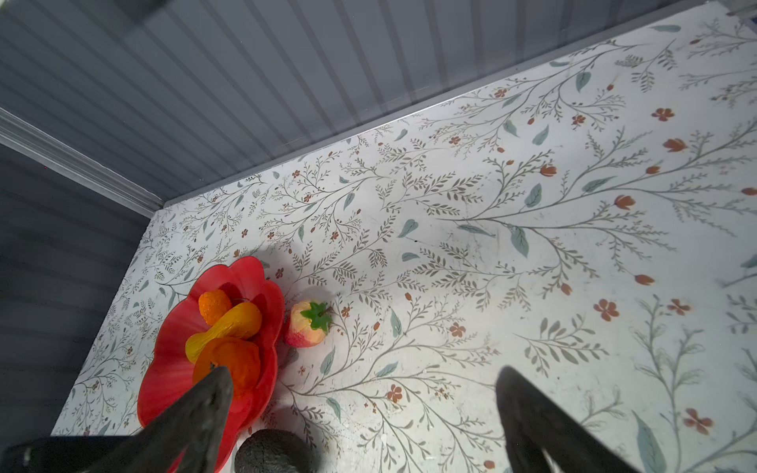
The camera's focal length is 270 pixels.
(1) Suppose I mirror this picture across its vertical axis. Would the gourd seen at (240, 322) then appear on the right or left? Format: JSON
Solution: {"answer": "right"}
(2) If a tool sits on the right side of the gourd in the camera's view and pushes it sideways, will the gourd move away from the gripper? Format: JSON
Solution: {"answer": "yes"}
